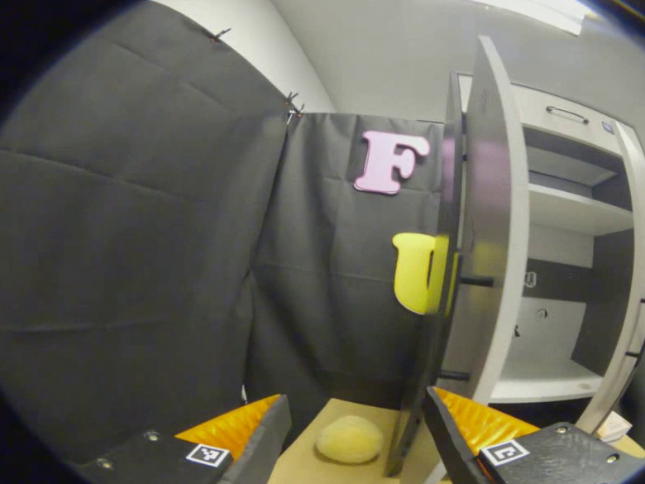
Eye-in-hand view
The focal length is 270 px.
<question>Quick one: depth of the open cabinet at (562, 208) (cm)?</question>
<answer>The depth is 41 centimeters.</answer>
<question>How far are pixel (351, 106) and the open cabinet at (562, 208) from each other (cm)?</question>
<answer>Around 286 centimeters.</answer>
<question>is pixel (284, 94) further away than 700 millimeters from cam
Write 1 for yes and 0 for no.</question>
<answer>1</answer>
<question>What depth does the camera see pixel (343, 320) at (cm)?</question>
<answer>Depth: 93 centimeters.</answer>
